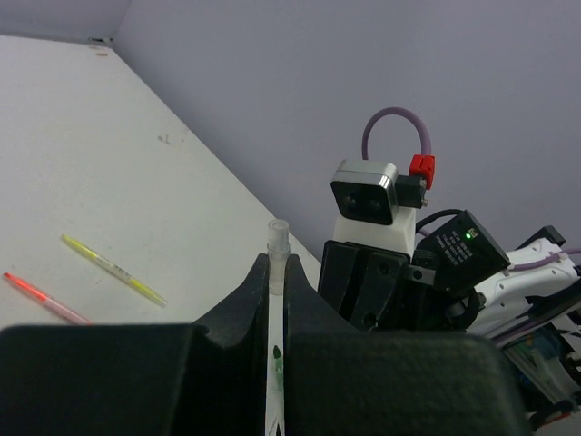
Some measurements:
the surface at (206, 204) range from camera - 0.63 meters.
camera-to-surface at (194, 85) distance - 0.77 meters.
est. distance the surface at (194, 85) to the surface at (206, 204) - 0.31 meters.
